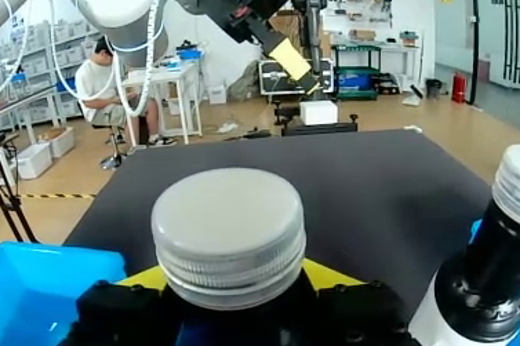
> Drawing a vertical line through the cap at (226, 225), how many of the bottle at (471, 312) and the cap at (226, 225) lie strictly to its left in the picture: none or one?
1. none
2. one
1. none
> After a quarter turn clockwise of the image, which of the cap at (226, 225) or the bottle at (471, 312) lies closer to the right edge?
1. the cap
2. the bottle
1. the cap
